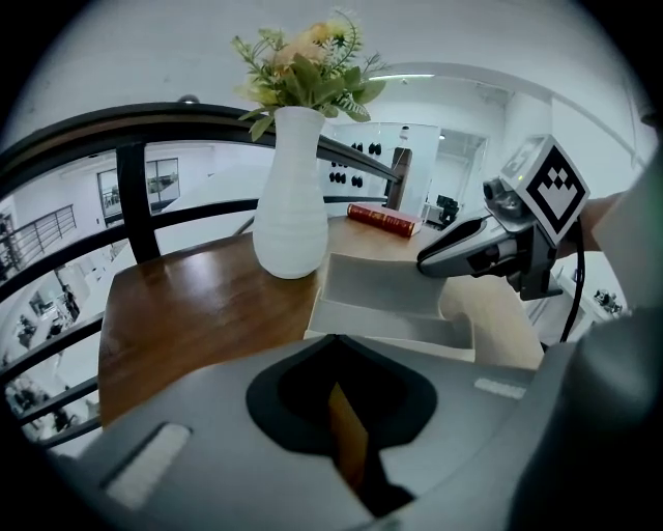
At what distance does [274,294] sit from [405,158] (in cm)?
157.3

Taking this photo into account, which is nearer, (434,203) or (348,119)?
(348,119)

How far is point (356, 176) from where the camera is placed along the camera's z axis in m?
3.379

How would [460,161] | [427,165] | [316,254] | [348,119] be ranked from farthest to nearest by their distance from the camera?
[460,161] → [348,119] → [427,165] → [316,254]

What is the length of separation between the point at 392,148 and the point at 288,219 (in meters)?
3.656

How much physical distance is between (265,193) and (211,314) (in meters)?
0.142

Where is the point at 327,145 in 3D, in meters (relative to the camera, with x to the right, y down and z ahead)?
(-0.020, -0.419, 0.485)

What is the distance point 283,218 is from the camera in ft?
0.530

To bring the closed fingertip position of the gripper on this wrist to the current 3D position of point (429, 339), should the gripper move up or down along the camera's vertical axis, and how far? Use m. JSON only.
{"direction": "down", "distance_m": 0.028}

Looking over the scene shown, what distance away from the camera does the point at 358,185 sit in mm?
3436

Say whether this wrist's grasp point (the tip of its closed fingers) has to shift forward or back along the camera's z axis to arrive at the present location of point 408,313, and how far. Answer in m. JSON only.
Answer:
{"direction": "forward", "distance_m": 0.048}

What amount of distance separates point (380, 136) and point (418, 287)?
12.633 feet

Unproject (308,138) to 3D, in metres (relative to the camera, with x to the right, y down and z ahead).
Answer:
(-0.027, -0.133, 0.140)

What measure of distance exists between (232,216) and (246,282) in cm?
174.9

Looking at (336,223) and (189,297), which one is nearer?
(189,297)

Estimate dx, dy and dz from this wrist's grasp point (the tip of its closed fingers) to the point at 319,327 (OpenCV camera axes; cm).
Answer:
(-2.1, 1.0, 3.5)

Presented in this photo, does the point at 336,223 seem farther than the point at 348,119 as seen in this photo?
No

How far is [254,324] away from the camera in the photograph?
0.444 ft

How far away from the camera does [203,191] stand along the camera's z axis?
146.7 cm

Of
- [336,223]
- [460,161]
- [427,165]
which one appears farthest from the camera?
[460,161]

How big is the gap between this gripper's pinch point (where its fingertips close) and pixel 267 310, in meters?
0.089

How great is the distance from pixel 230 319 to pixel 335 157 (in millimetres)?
640

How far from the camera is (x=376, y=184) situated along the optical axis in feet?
10.462

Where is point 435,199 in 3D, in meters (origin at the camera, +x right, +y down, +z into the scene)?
(3.344, -2.058, 4.396)

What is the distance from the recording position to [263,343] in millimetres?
120

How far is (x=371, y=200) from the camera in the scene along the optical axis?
1.002 meters

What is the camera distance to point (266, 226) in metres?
0.162
